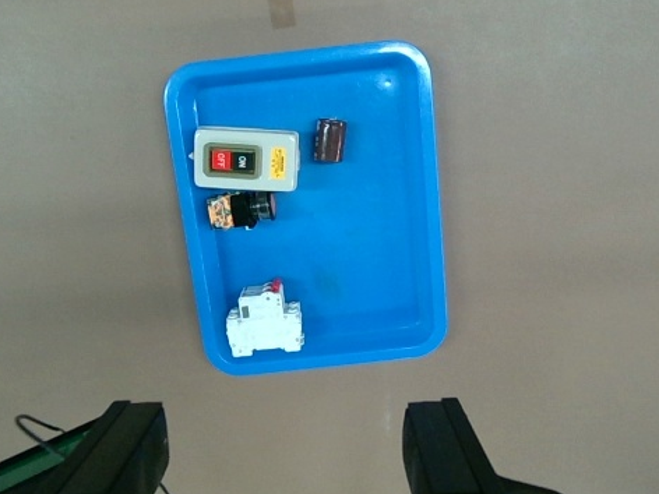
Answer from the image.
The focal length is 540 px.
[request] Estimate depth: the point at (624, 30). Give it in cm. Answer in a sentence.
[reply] From where the picture was taken, the point at (624, 30) is about 54.1cm away.
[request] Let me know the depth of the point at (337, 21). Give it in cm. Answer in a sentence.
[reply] The point at (337, 21) is at a depth of 53.1cm.
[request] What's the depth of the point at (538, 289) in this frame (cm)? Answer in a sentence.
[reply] From the viewpoint of this photo, the point at (538, 289) is 61.0cm away.
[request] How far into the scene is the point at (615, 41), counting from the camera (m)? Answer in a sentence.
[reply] From where the picture was taken, the point at (615, 41) is about 0.543m away.
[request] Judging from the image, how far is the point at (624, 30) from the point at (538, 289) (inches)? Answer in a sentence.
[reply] The distance of the point at (624, 30) from the point at (538, 289) is about 11.2in.
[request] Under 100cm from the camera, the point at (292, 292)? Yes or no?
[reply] Yes
